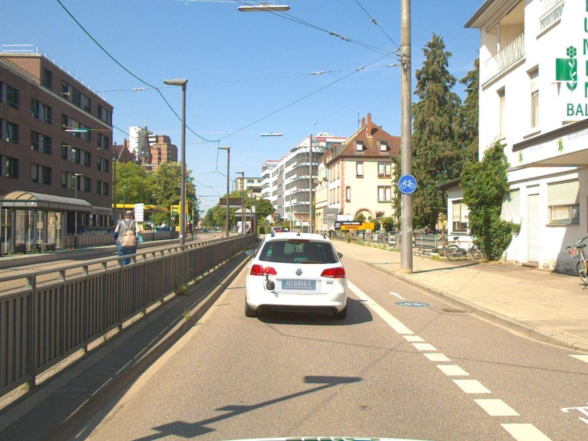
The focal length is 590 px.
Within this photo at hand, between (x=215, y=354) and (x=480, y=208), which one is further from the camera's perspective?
(x=480, y=208)

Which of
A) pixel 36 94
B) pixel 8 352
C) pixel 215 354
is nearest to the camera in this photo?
pixel 8 352

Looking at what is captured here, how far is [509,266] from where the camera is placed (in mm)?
21053

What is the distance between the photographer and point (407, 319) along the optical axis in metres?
10.8

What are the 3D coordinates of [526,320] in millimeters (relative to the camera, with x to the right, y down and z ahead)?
(3888, 1600, 9901)

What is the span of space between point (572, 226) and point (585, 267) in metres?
3.65

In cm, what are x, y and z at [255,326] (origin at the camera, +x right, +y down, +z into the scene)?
(-64, 165, 976)

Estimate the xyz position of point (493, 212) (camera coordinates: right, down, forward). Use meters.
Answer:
(8.25, -0.29, 24.41)

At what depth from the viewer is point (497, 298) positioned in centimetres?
1295

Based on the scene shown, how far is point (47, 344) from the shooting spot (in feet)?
17.7

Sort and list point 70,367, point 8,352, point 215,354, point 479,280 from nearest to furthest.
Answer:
1. point 8,352
2. point 70,367
3. point 215,354
4. point 479,280

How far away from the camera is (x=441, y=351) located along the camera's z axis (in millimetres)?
7797

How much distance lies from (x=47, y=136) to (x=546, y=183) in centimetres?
5193

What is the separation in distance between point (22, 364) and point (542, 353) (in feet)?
19.5

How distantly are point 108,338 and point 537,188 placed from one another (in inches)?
670

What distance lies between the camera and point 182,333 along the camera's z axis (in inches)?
332

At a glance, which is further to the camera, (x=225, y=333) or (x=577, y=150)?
(x=577, y=150)

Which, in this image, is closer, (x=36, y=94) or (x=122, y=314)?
(x=122, y=314)

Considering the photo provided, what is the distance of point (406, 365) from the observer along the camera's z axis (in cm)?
686

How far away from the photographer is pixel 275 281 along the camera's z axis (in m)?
9.11

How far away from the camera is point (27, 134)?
5446cm

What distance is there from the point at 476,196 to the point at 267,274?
57.7ft

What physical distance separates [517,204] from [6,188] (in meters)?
43.2
